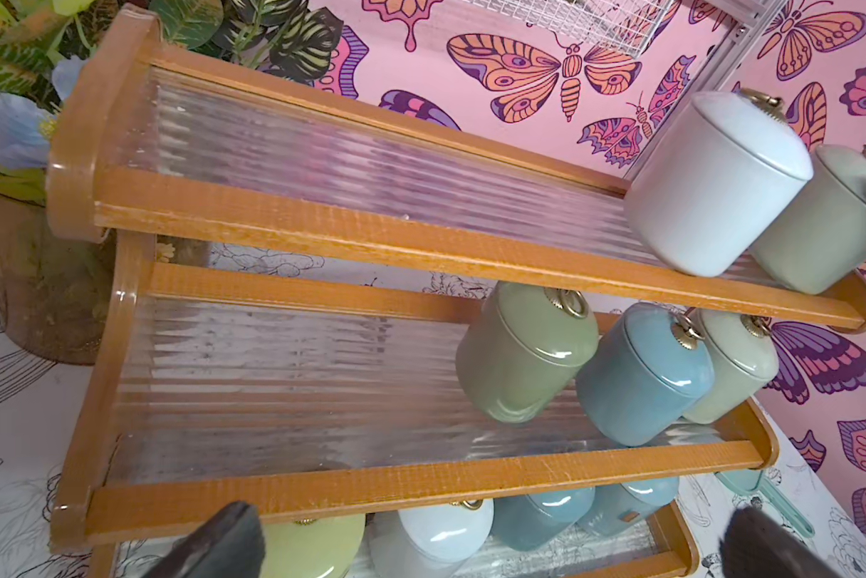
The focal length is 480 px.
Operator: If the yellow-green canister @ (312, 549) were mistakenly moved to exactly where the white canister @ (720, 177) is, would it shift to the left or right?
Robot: Right.
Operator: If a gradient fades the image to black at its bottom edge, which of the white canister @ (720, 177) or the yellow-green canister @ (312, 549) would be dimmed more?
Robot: The yellow-green canister.
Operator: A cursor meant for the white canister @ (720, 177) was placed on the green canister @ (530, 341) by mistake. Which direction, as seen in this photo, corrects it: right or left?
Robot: Right.
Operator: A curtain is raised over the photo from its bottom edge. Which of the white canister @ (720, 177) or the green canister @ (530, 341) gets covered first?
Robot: The green canister.
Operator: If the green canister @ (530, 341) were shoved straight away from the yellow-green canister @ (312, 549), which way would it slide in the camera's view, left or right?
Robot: Right.
